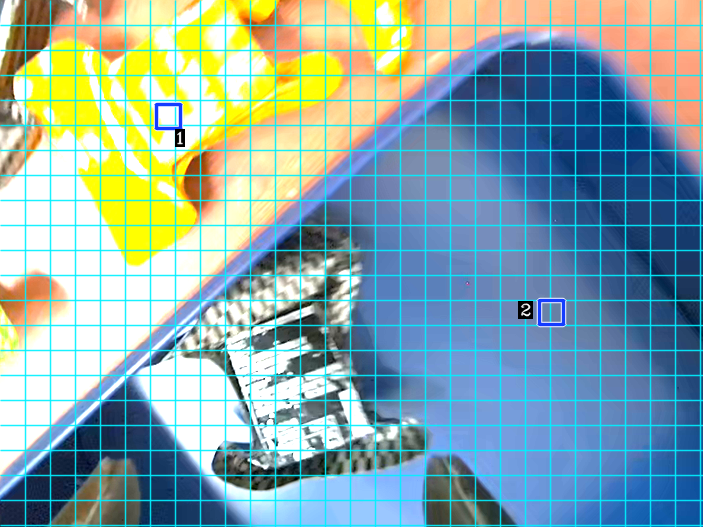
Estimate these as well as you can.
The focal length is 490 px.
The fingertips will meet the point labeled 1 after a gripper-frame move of 3.7 centimetres to the left, 4.7 centimetres up and 7.8 centimetres forward.
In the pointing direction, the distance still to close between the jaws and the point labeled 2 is 6.5 centimetres.
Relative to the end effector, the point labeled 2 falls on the right.
